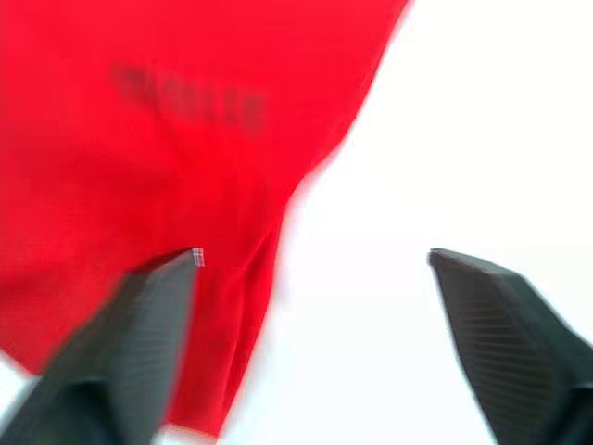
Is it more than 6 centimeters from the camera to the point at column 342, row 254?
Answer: yes
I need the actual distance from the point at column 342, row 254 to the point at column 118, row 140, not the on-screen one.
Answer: about 9.0 centimeters
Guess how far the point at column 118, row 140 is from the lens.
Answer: about 13.0 centimeters
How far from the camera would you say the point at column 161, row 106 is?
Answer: about 13.2 centimeters
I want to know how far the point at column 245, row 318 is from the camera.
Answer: about 12.5 centimeters
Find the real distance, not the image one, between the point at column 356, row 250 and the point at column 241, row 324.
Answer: about 4.8 centimeters
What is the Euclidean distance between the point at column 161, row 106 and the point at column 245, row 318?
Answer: about 8.2 centimeters
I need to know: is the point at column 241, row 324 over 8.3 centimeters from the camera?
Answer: yes
